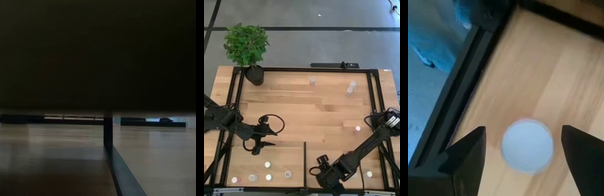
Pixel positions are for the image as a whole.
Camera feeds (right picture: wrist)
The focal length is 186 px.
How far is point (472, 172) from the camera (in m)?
0.08
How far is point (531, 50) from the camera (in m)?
0.15
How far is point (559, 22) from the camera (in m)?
0.15
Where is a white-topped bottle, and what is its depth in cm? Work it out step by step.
Pixel: (527, 145)
Opposite edges: (521, 171), (535, 119)
Size in the image = √((535 − 521)² + (171 − 119)²) = 54 px
Real size ≈ 2.7 cm
Distance from the camera = focal length × real size ÷ size in the image = 186 × 2.7 ÷ 54 = 9.3 cm
